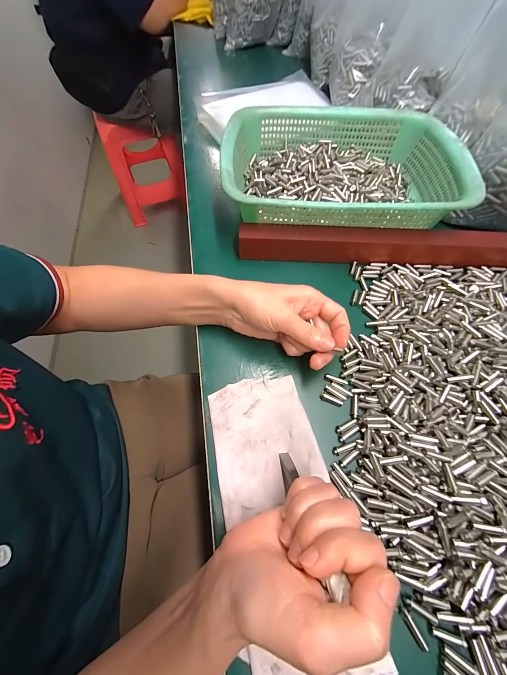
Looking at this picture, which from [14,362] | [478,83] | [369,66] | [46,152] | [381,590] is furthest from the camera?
[46,152]

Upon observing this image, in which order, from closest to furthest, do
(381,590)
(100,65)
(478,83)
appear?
(381,590) → (478,83) → (100,65)

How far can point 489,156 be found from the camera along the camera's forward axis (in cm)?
29.9

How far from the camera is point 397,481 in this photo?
0.714 feet

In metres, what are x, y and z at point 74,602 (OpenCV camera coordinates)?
(-0.159, 0.232, 0.258)

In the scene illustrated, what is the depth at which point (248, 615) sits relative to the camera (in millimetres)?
141

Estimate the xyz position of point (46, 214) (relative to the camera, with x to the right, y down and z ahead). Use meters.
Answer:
(-1.099, -0.660, 1.361)

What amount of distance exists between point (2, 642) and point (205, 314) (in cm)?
23.7

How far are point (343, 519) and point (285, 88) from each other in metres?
0.686

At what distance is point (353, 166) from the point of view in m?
0.378

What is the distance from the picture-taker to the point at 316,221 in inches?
12.06

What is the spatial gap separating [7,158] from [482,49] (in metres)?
1.619

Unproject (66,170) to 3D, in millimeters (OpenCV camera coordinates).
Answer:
(-887, -797, 1197)

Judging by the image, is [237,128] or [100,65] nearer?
[237,128]

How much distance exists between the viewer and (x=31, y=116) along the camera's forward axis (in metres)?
0.964

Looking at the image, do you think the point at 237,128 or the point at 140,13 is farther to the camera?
the point at 140,13

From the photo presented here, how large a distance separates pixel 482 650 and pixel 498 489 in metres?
0.097

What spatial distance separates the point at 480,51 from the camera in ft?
0.999

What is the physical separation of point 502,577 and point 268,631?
17.3cm

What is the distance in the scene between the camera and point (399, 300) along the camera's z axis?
30.4cm

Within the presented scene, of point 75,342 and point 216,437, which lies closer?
point 216,437

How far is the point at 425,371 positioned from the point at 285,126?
0.390 m

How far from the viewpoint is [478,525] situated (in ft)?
0.660
